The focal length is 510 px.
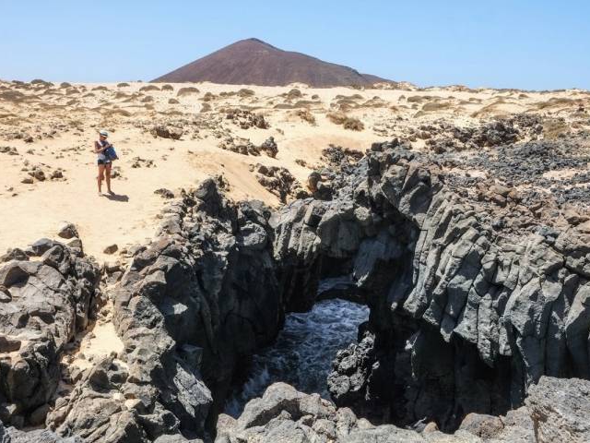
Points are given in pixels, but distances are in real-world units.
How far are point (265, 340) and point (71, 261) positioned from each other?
12289 mm

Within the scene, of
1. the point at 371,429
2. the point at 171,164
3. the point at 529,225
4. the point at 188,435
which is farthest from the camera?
the point at 171,164

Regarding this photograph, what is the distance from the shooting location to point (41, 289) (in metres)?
15.4

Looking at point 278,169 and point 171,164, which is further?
point 278,169

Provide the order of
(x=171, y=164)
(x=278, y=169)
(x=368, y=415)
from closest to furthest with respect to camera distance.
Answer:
1. (x=368, y=415)
2. (x=171, y=164)
3. (x=278, y=169)

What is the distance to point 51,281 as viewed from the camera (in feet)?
51.8

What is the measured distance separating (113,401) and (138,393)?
29.3 inches

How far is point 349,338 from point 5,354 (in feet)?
62.7

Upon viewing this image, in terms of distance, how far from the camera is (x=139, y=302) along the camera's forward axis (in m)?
16.0

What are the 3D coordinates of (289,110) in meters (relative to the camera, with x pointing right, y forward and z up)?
(-0.69, 58.79, 12.87)

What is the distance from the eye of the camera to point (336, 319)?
30.7 meters

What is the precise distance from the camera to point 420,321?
20190mm

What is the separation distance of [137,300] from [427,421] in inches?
481

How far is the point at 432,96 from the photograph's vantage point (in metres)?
73.4

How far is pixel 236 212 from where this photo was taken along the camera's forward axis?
25.7 meters

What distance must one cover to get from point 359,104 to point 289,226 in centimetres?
4452

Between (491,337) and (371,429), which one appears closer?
(371,429)

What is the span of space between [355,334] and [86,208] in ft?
51.5

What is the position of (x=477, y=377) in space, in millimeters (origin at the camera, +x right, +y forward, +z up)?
(6771, 18814, -5809)

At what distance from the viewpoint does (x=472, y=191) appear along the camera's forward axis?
21.1 metres

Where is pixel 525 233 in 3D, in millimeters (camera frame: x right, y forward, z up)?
(7785, 17039, -387)

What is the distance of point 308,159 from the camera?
44.3m

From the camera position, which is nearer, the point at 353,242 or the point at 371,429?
the point at 371,429
